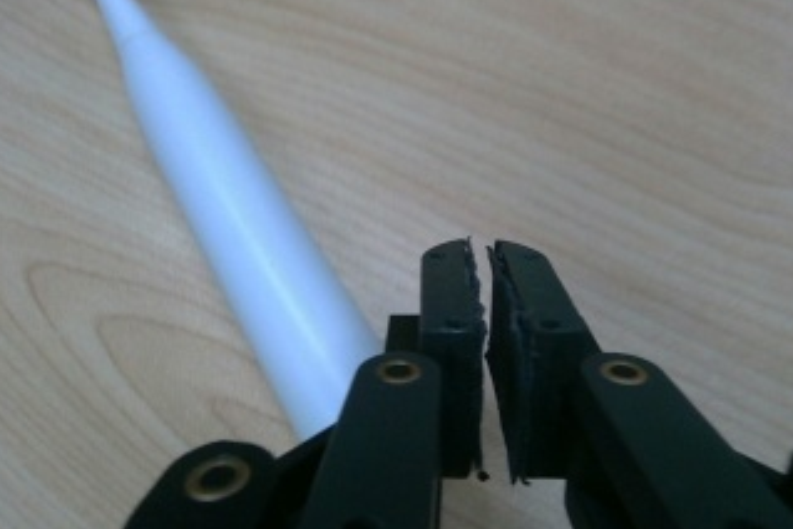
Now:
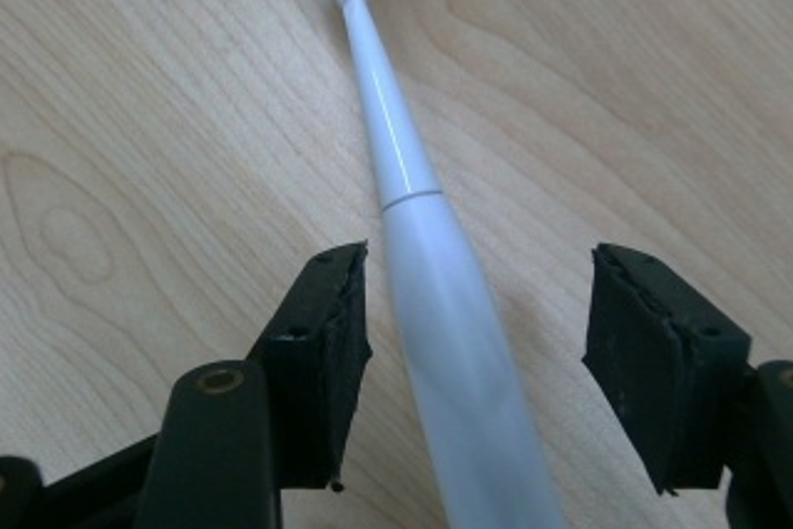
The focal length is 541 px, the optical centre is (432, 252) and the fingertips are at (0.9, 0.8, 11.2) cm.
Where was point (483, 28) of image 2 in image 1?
out of view
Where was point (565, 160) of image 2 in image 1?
[282, 21]
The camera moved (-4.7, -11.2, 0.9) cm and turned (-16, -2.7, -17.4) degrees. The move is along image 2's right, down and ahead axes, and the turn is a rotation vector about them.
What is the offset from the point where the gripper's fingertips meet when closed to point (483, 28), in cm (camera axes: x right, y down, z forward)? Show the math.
In image 1: out of view, so can't triangulate
Depth ≈ 15.3 cm
Right of the camera = (x - centre x) × depth / focal length = (483 - 432) × 15.3 / 541 = 1.4 cm
Down from the camera = (y - centre y) × depth / focal length = (28 - 252) × 15.3 / 541 = -6.3 cm
From the fingertips = (right, down, depth) - fingertips = (1.4, -6.3, 15.3) - (0.9, 0.8, 11.2) = (0.5, -7.1, 4.1) cm
Between the fingers? no
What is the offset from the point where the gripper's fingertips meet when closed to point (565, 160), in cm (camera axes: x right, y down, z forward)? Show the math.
In image 1: (282, 21)
Lens distortion: small
Corrected for the turn = (282, 21) rotated by (16, 2.7, 17.4) degrees = (398, -222)
Disparity in y = -222 - 160 = -382 px
Pixels from centre = -222 - 252 = -474 px
Depth = (focal length × move down - pixels from centre × move ahead) / disparity = (541 × (-11.2) - (-474) × 0.9) / (-382) = (-6059.2 - (-426.6)) / (-382) = -5632.6 / (-382) = 14.7 cm
Right of the camera = (x - centre x) × depth / focal length = (565 - 432) × 14.7 / 541 = 3.6 cm
Down from the camera = (y - centre y) × depth / focal length = (160 - 252) × 14.7 / 541 = -2.5 cm
From the fingertips = (right, down, depth) - fingertips = (3.6, -2.5, 14.7) - (0.9, 0.8, 11.2) = (2.7, -3.3, 3.5) cm
Between the fingers? no
